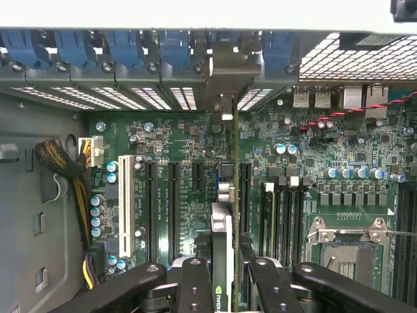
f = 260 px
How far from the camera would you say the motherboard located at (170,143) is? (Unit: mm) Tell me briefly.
226 mm or so.

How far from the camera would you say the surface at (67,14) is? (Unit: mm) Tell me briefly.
72 mm or so.

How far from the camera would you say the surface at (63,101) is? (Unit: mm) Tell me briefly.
167 mm or so.

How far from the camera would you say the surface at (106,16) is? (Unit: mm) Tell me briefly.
72 mm or so.

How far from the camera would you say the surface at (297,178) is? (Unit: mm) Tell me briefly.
209 mm or so.

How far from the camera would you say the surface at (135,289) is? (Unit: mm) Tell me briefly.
86 mm or so.

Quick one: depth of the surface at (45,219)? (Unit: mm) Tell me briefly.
Roughly 177 mm.

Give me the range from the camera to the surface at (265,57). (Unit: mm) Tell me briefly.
Close to 105 mm.

